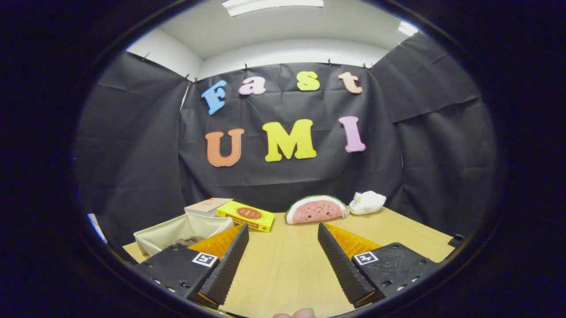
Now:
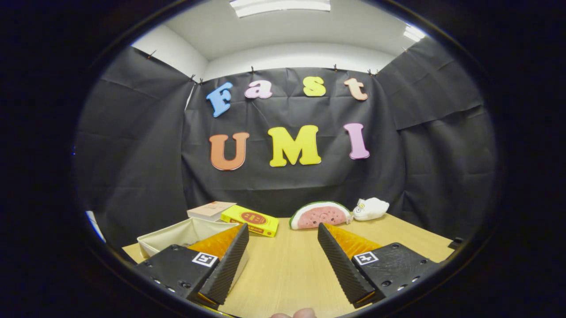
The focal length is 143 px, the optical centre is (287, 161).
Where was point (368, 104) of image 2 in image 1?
[363, 97]
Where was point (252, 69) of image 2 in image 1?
[245, 66]
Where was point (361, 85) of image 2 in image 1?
[355, 79]
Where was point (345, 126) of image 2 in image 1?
[340, 119]
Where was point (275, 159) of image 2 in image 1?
[270, 154]
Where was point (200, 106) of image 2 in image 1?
[195, 105]
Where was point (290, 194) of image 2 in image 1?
[286, 188]
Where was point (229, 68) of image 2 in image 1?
[223, 66]
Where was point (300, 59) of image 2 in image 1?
[293, 54]
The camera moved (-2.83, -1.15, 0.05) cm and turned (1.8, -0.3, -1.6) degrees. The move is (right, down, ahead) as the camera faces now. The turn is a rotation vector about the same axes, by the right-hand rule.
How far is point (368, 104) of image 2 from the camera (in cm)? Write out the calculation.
Match in image 1: (363, 97)
Lens distortion: too large to triangulate
Depth ≈ 98.3 cm
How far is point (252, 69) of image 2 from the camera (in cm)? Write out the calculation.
Match in image 1: (245, 66)
Lens distortion: too large to triangulate
Depth ≈ 104.1 cm
